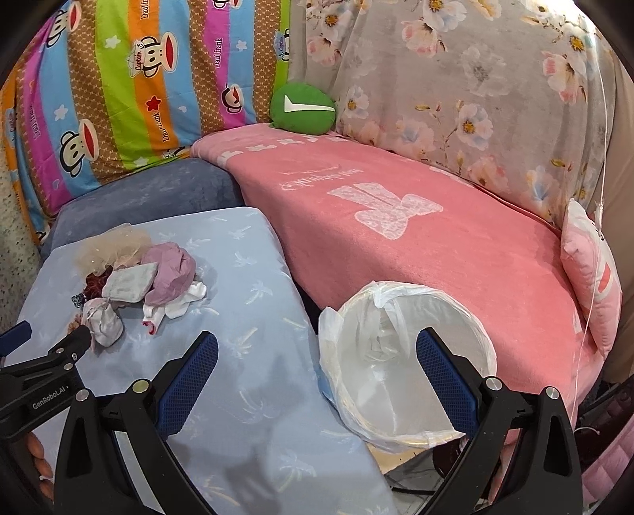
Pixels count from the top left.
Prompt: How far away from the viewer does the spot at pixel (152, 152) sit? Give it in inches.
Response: Approximately 31.3 inches.

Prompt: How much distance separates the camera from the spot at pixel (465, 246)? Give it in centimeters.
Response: That's 46.0 centimeters.

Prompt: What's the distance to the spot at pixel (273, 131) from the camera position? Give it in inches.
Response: Estimated at 42.6 inches.

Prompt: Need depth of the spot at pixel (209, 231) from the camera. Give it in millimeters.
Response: About 487 millimeters.

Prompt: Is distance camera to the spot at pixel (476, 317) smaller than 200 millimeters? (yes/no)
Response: no

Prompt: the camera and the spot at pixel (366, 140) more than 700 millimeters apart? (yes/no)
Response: yes

